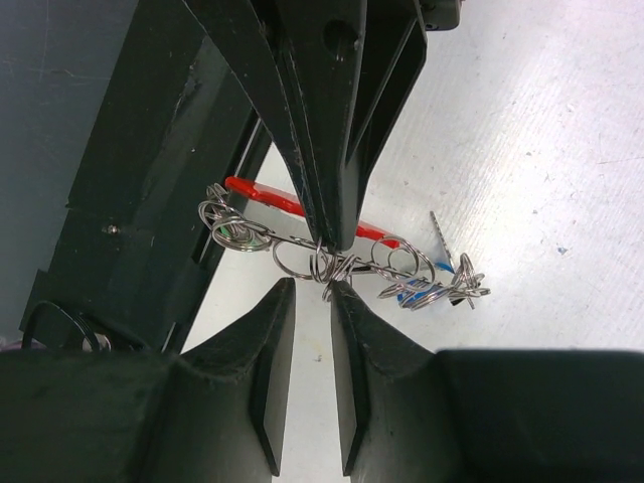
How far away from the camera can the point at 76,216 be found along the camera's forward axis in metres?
0.352

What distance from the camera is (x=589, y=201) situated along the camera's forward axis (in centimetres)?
26.0

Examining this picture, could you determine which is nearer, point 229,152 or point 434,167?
point 434,167

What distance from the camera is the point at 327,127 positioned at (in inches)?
4.26

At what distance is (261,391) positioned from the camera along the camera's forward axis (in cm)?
6.5

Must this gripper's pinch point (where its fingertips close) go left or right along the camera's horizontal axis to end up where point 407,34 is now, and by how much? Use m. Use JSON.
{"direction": "right", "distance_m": 0.029}

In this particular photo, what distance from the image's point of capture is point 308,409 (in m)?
0.311

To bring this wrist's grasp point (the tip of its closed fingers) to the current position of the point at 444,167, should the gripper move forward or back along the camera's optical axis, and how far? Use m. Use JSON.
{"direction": "forward", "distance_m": 0.131}

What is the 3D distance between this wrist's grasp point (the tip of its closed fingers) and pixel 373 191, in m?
0.159

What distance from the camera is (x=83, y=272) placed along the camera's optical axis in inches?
13.90

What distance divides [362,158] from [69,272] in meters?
0.328

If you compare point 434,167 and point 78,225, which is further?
point 78,225

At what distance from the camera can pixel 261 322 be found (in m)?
0.099

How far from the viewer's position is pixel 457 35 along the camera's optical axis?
27.5cm

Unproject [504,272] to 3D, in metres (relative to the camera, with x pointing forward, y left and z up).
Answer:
(0.274, -0.129, -0.022)

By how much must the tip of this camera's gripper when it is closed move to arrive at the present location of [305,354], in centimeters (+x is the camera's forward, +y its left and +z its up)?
(16.1, 0.8, -7.1)

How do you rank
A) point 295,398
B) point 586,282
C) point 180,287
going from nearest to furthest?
point 586,282, point 295,398, point 180,287

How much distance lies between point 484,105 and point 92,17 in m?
0.335

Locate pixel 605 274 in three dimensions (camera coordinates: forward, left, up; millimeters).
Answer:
(260, -189, -22)

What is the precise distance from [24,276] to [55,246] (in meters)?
0.048

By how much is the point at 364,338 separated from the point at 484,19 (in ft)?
0.893

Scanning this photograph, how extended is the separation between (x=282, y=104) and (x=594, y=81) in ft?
0.821

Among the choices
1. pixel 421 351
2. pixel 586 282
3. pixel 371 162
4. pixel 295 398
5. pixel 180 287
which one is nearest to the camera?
pixel 421 351

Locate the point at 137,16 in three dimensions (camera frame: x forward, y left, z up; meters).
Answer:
(0.330, 0.154, 0.188)

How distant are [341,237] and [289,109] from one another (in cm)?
5.0

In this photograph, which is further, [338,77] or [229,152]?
[229,152]

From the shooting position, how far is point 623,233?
0.257 m
